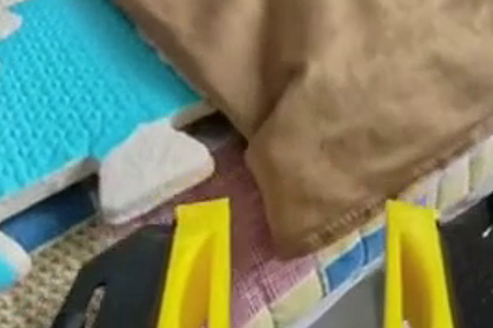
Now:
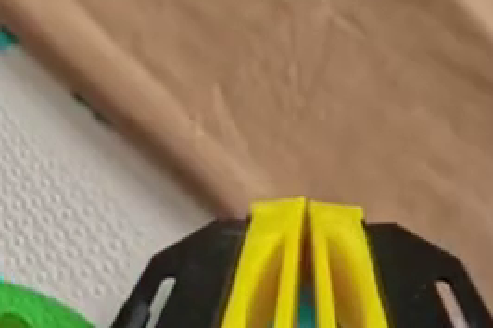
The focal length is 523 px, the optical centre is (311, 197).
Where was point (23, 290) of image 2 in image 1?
out of view
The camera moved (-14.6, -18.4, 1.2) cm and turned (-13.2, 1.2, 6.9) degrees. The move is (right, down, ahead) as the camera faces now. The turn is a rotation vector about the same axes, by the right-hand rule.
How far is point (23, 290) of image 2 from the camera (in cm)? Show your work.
In image 1: out of view, so can't triangulate
Depth by eye ≈ 21.9 cm
